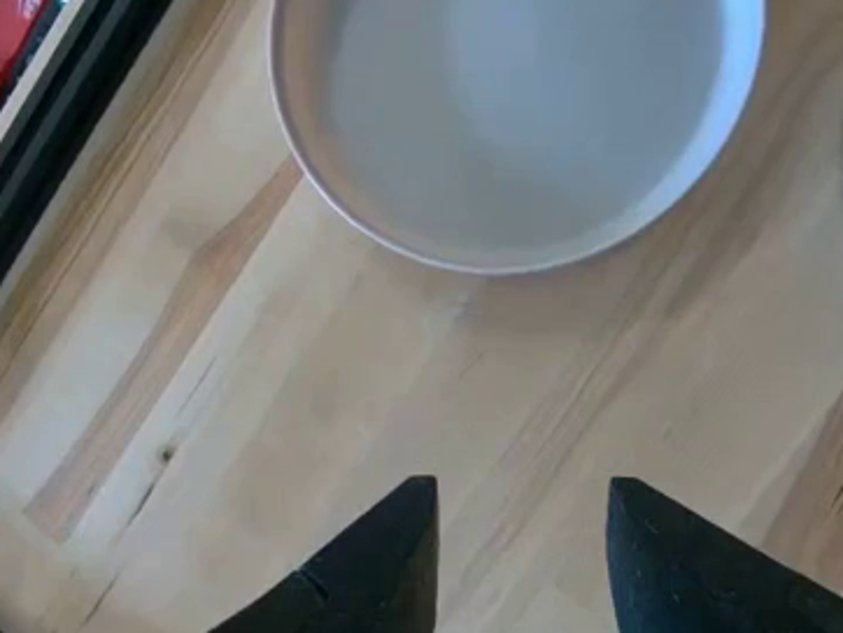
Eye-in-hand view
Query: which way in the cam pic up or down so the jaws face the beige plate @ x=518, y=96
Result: Up.
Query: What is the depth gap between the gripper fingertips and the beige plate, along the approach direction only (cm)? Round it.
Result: 22 centimetres.
